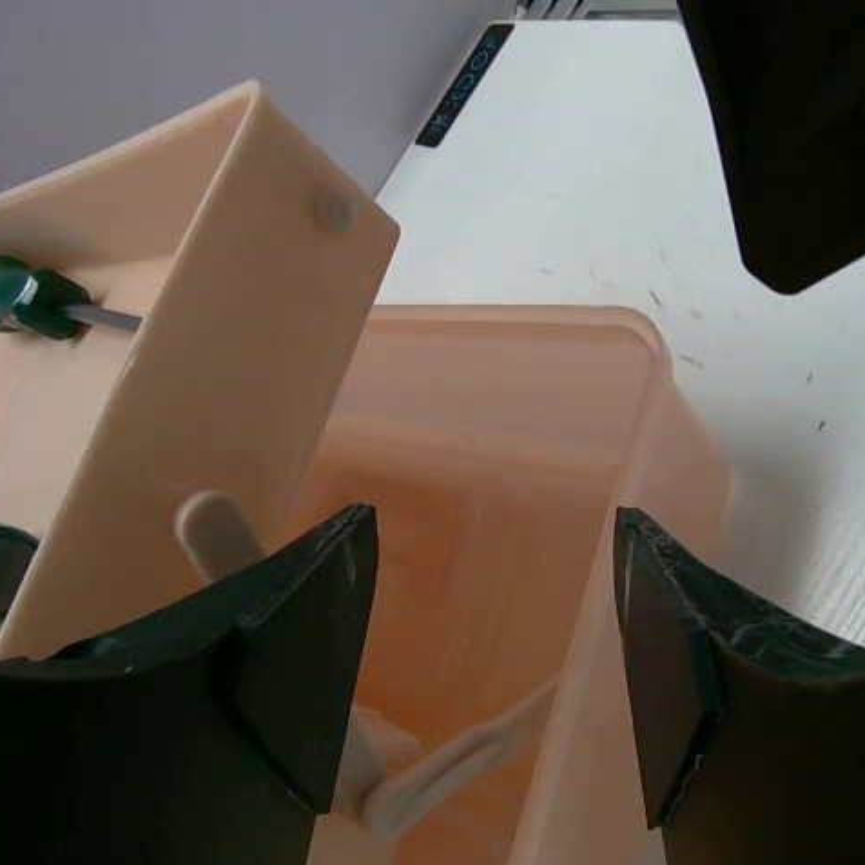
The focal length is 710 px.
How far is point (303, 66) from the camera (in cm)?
48.7
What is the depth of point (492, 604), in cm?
34.4
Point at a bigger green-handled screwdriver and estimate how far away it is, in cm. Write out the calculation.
Pixel: (0, 294)
Edge pixels: (40, 333), (49, 270)
Apparent size = √((49 − 40)² + (333 − 270)²) = 64 px
Physical size ≈ 2.4 cm
Distance from the camera = focal length × physical size ÷ apparent size = 710 × 2.4 ÷ 64 = 26.6 cm
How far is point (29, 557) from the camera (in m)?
0.194
